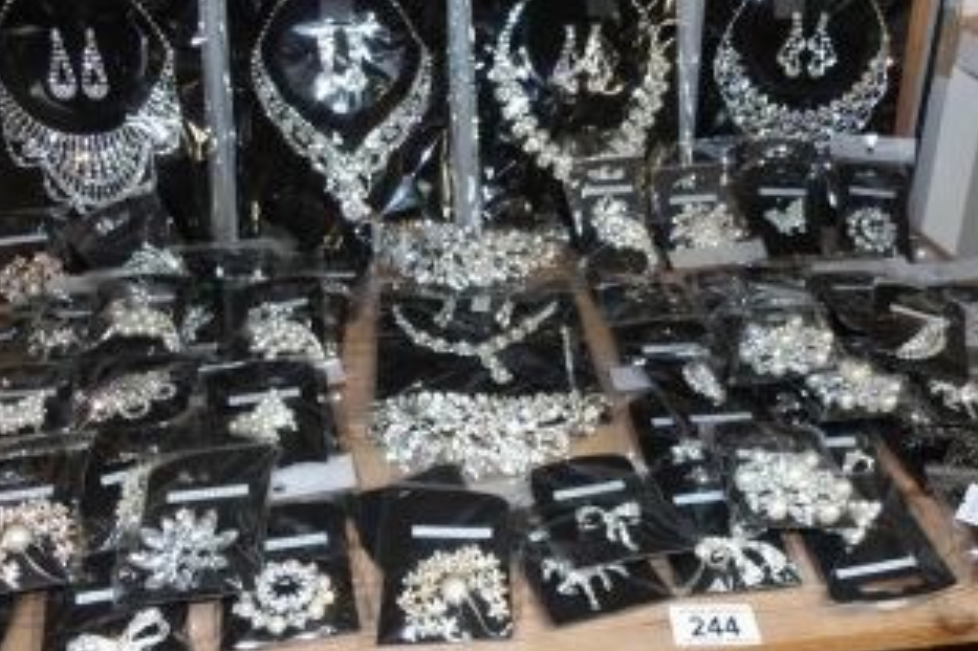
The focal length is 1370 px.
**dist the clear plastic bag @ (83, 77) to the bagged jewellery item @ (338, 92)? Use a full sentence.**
The actual distance between the clear plastic bag @ (83, 77) and the bagged jewellery item @ (338, 92) is close to 18.5 centimetres.

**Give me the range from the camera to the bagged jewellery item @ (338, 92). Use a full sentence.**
Along the camera's viewing axis, the bagged jewellery item @ (338, 92) is 102.7 centimetres out.

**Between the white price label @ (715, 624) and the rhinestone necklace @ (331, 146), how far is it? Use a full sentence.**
The direct distance between the rhinestone necklace @ (331, 146) and the white price label @ (715, 624) works out to 47.5 centimetres.

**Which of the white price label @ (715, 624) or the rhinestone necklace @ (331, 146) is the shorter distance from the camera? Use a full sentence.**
Between the white price label @ (715, 624) and the rhinestone necklace @ (331, 146), the lens is nearest to the white price label.

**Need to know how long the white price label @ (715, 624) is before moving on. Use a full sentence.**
The overall length of the white price label @ (715, 624) works out to 4.9 centimetres.

